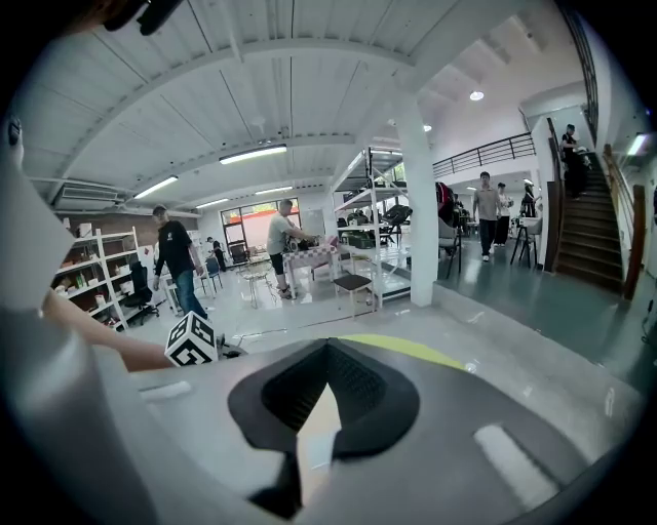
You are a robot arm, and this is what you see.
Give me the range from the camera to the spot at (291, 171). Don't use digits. Three hundred ninety-two centimetres.
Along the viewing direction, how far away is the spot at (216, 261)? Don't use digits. Three hundred thirty-four centimetres.
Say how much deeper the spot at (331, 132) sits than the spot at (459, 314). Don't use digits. One hundred nine centimetres.
